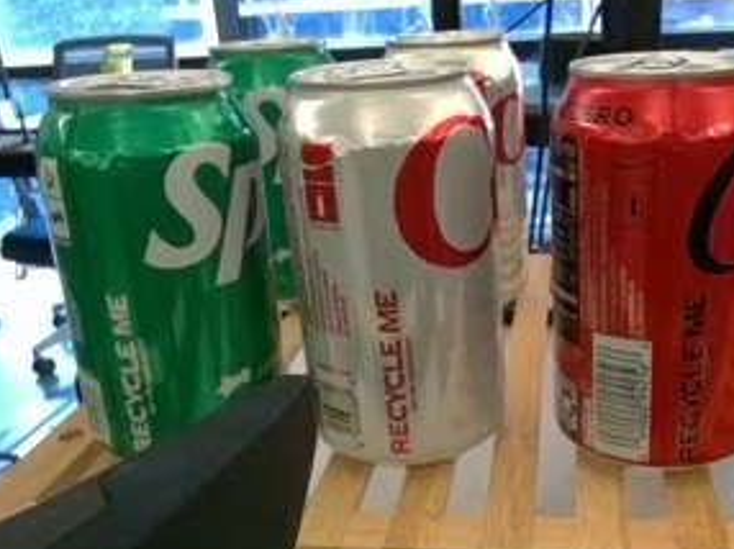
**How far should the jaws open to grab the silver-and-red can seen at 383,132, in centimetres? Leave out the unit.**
5.8

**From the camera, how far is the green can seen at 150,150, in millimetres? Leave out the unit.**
233

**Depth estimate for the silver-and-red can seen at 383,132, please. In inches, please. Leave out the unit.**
8.9

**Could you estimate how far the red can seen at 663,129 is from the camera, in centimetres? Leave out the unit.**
21.7

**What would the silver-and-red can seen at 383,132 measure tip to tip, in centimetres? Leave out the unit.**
12.1

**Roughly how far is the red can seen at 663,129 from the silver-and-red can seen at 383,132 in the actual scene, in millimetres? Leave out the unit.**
75

